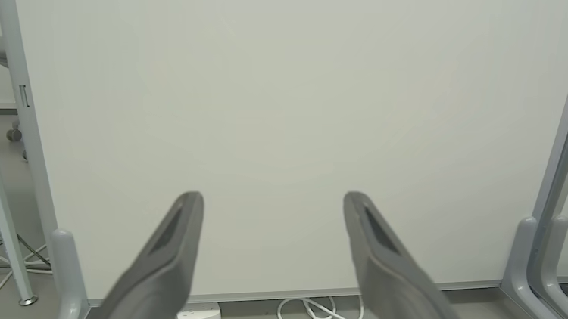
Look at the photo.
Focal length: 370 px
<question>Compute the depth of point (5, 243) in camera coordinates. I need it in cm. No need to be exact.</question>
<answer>81 cm</answer>
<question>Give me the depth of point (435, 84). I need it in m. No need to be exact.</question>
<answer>0.67 m</answer>
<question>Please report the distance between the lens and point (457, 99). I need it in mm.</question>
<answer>681 mm</answer>
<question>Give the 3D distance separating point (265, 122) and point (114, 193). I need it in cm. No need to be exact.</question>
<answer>31 cm</answer>
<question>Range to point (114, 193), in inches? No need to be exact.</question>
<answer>27 in</answer>
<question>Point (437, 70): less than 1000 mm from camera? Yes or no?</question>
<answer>yes</answer>
